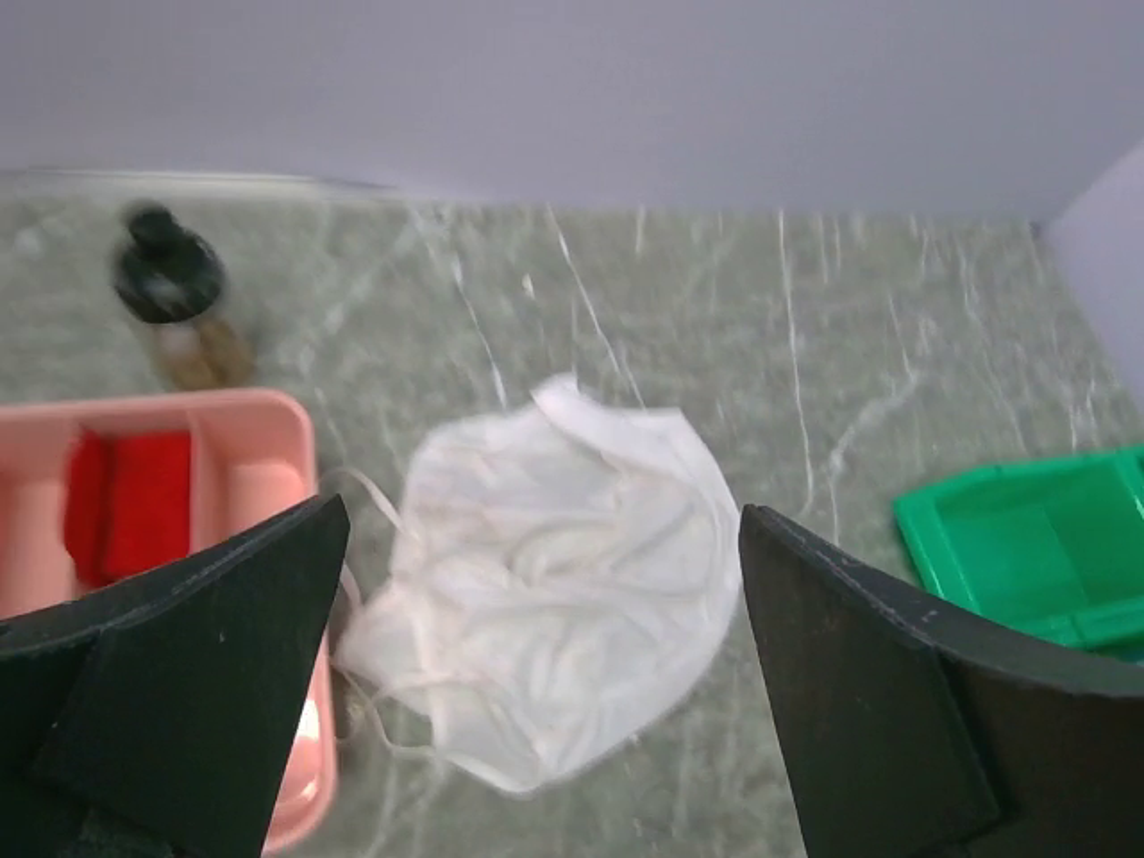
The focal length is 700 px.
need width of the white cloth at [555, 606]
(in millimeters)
275 mm wide.

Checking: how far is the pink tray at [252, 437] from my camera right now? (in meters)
Its depth is about 0.431 m.

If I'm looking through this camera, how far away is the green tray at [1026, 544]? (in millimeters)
Around 580 mm.

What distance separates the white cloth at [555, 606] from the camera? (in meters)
Looks like 0.437 m.

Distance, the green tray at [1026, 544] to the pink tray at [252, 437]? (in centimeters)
Close to 60.4 cm.

